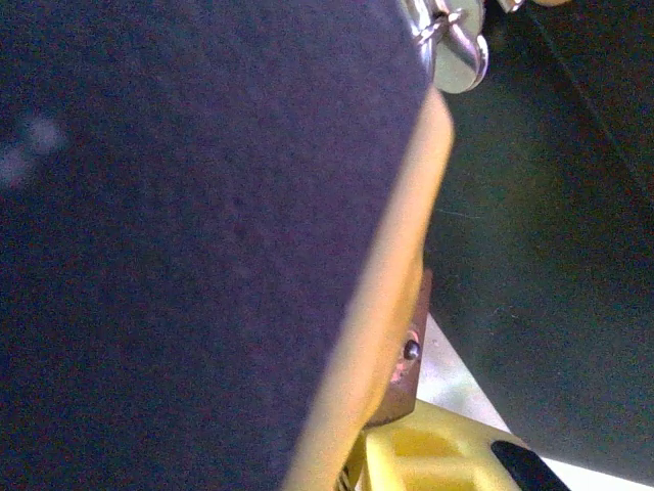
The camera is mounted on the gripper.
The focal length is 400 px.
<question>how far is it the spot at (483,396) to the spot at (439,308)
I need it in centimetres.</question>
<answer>approximately 3.1 centimetres</answer>
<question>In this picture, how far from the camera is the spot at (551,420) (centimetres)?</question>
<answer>approximately 13.0 centimetres</answer>
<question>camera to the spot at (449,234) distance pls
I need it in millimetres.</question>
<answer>approximately 124 millimetres</answer>
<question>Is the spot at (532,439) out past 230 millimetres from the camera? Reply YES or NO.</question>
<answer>NO</answer>
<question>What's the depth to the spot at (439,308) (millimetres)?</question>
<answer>approximately 126 millimetres</answer>
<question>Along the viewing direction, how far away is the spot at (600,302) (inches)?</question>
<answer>approximately 4.3 inches</answer>
